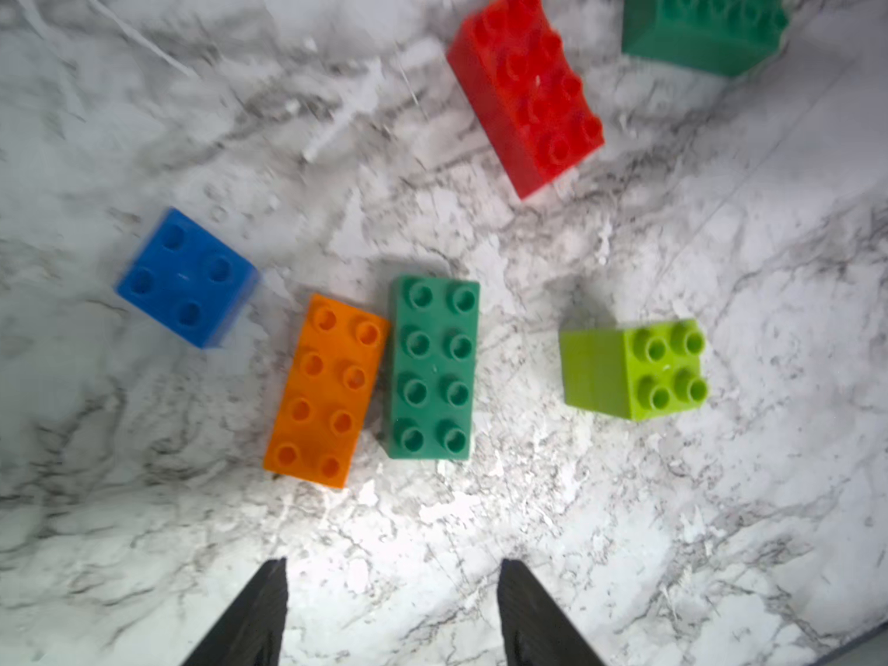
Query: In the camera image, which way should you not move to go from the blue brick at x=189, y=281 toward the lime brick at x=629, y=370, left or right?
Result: left
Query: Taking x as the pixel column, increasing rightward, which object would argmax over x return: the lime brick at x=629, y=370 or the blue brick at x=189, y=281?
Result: the lime brick
